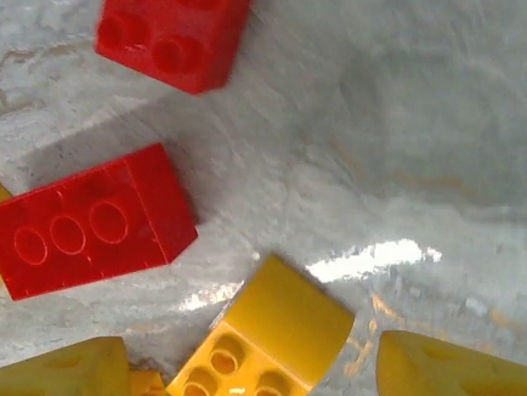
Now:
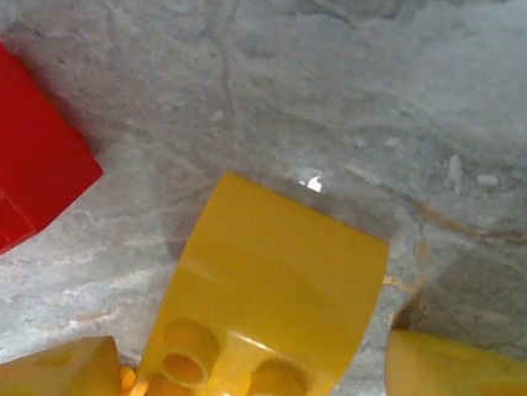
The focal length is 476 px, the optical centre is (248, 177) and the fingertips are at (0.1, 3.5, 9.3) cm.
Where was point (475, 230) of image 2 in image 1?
[404, 318]
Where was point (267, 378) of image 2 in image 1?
[271, 379]
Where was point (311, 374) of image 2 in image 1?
[296, 384]
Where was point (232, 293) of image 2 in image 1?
[262, 324]
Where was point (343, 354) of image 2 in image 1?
[316, 376]
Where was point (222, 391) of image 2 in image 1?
[239, 384]
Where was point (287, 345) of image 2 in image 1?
[286, 363]
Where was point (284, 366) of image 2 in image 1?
[282, 375]
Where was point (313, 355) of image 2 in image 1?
[300, 372]
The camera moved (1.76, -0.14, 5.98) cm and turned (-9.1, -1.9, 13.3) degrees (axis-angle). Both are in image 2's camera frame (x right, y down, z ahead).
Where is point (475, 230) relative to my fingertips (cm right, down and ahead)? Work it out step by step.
In image 1: (404, 318)
Lens distortion: small
Corrected for the turn = (404, 318) rotated by (9.1, 1.9, -13.3) degrees = (436, 200)
Shift in x = 436 − 475 = -39 px
Pixels from centre = 436 − 248 = 188 px
Depth = (focal length × move right − pixels from centre × move ahead) ÷ shift = (476 × 1.76 − 188 × 5.98) ÷ (-39) = (837.76 − 1124.24) ÷ (-39) = -286.48 ÷ (-39) = 7.3 cm
Right of the camera = (x − centre x) × depth ÷ focal length = (475 − 248) × 7.3 ÷ 476 = 3.5 cm
Down from the camera = (y − centre y) × depth ÷ focal length = (230 − 177) × 7.3 ÷ 476 = 0.8 cm
Offset = (right, down, depth) − fingertips = (3.5, 0.8, 7.3) − (0.1, 3.5, 9.3) = (3.4, -2.7, -2.0) cm
Between the fingers? no
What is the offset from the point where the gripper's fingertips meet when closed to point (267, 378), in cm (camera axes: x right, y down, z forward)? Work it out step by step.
In image 1: (271, 379)
Lens distortion: small
Corrected for the turn = (271, 379) rotated by (9.1, 1.9, -13.3) degrees = (320, 284)
Shift in y = 284 − 378 = -94 px
Pixels from centre = 284 − 177 = 107 px
Depth = (focal length × move down − pixels from centre × move ahead) ÷ shift = (476 × (-0.14) − 107 × 5.98) ÷ (-94) = (-66.64 − 639.86) ÷ (-94) = -706.5 ÷ (-94) = 7.5 cm
Right of the camera = (x − centre x) × depth ÷ focal length = (267 − 248) × 7.5 ÷ 476 = 0.3 cm
Down from the camera = (y − centre y) × depth ÷ focal length = (378 − 177) × 7.5 ÷ 476 = 3.2 cm
Offset = (right, down, depth) − fingertips = (0.3, 3.2, 7.5) − (0.1, 3.5, 9.3) = (0.2, -0.3, -1.8) cm
Between the fingers? maybe
